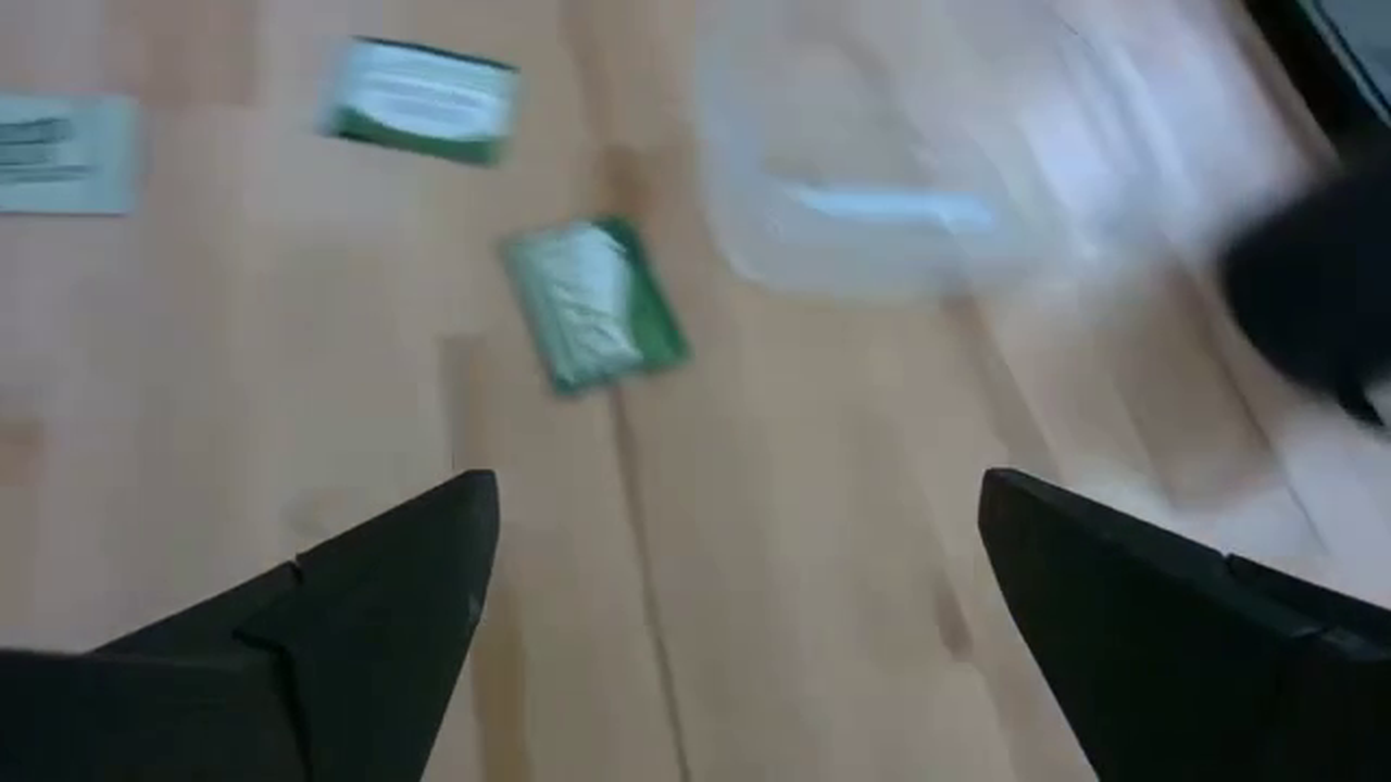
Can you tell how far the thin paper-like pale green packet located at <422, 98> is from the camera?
221 millimeters
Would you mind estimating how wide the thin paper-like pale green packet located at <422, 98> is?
54 millimeters
